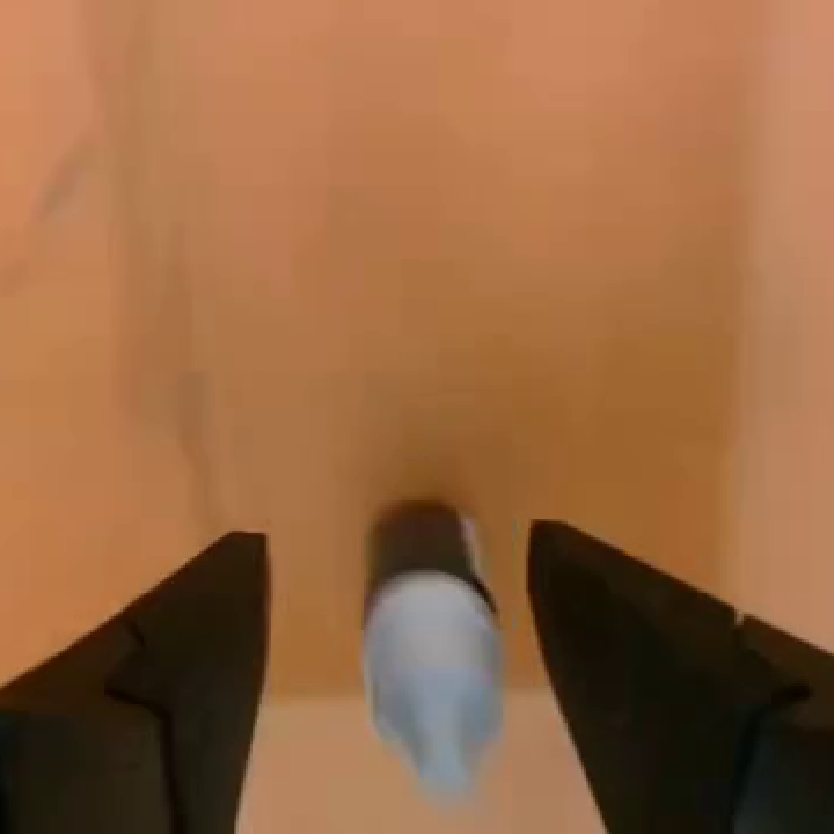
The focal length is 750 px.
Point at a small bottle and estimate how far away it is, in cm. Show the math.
Location: (432, 645)
Opposite edges: (364, 648), (499, 648)
Size in the image = 499 − 364 = 135 px
Real size ≈ 1.6 cm
Depth = focal length × real size ÷ size in the image = 750 × 1.6 ÷ 135 = 8.9 cm
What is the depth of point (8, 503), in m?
0.125
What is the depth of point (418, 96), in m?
0.101
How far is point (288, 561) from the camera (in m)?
0.125
